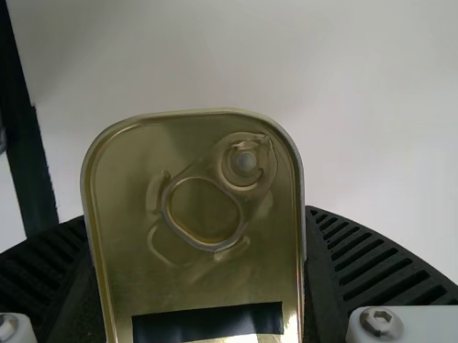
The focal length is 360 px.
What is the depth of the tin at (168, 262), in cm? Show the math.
True size ≈ 5.2 cm
Edges: (95, 264), (302, 260)
Size in pixels = √((302 − 95)² + (264 − 260)²) = 207 px
Depth = focal length × true size / size in pixels = 360 × 5.2 / 207 = 9.0 cm
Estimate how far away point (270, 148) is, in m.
0.090
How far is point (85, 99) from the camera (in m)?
0.190
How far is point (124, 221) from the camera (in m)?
0.089
